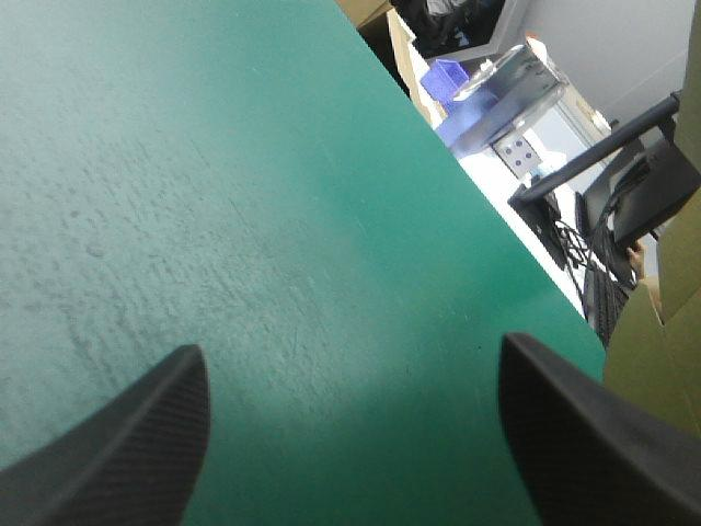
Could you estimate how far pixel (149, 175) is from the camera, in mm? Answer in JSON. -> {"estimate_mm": 353}
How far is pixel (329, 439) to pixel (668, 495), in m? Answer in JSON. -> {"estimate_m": 0.289}
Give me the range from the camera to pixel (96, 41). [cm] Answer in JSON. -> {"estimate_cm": 39.7}
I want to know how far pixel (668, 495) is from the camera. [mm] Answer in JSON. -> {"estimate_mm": 61}
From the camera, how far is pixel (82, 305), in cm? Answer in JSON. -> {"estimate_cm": 27.1}
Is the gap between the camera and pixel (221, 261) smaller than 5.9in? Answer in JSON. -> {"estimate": false}
